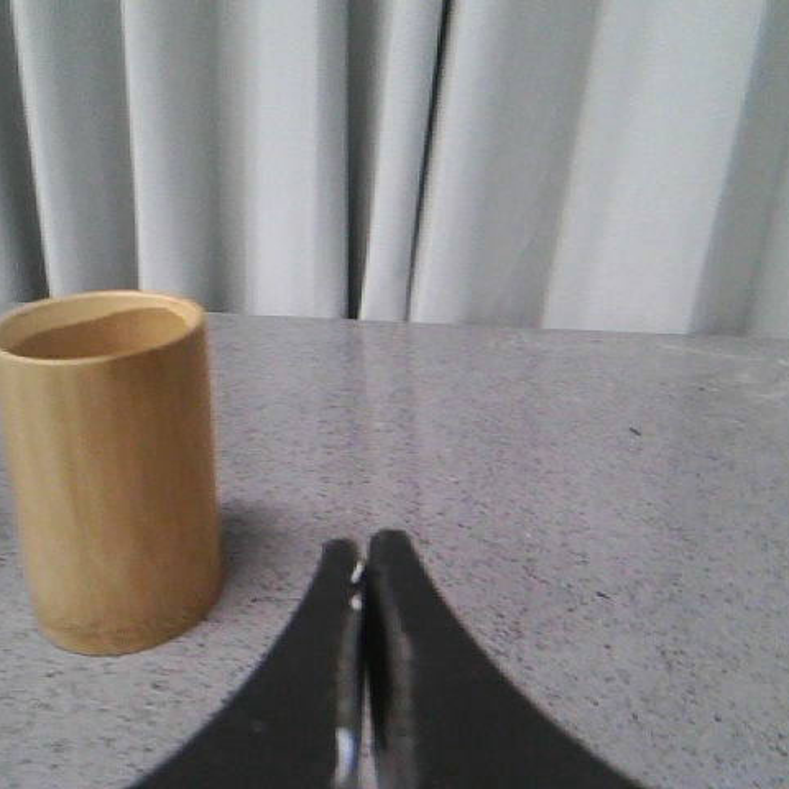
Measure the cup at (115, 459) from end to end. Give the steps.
Real size ~ 14.7 cm
Edge pixels: (88, 292), (147, 646)
Apparent size = sqrt((147 - 88)**2 + (646 - 292)**2) = 359 px
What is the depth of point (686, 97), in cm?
61.2
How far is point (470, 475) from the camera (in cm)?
45.7
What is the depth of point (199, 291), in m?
0.729
